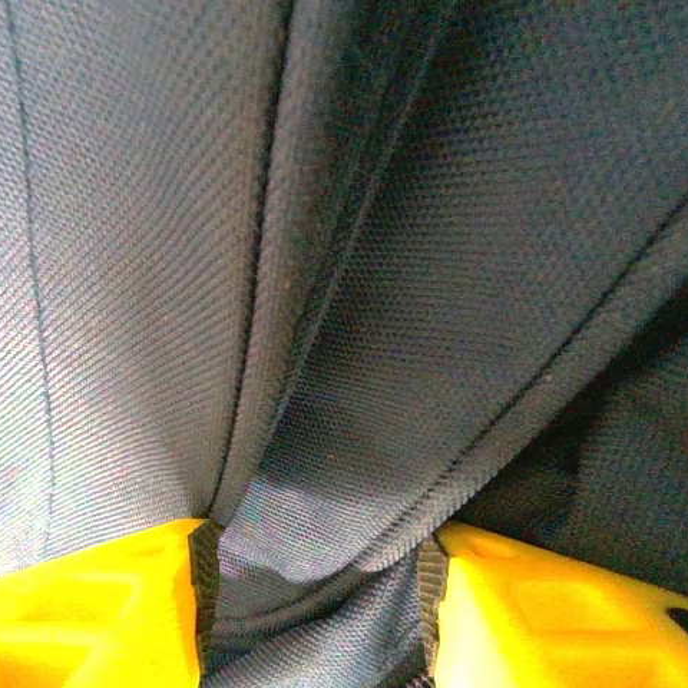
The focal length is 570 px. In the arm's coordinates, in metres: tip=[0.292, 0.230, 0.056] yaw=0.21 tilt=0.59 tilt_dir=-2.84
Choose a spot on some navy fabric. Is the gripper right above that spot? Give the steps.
Navy fabric: pixel (328, 488)
Going straight down, the gripper lands at: (319, 545)
Error right in the picture: about 0.002 m
Error up in the picture: about 0.016 m
Picture right, in the arm's axes = (cos(yaw), sin(yaw)) = (cos(0.21), sin(0.21)) = (0.978, 0.208)
Picture up, in the arm's axes = (-sin(yaw), cos(yaw)) = (-0.208, 0.978)
Move = error right * picture right + error up * picture up = 0.002 * (0.978, 0.208) + 0.016 * (-0.208, 0.978) = (-0.001, 0.016) m
Target = tip + move = (0.292, 0.230) + (-0.001, 0.016) = (0.291, 0.246) m
Distance to move = sqrt((-0.001)^2 + 0.016^2) = 0.016 m
Lined up (within 0.02 m)? 0.016 < 0.02, so yes
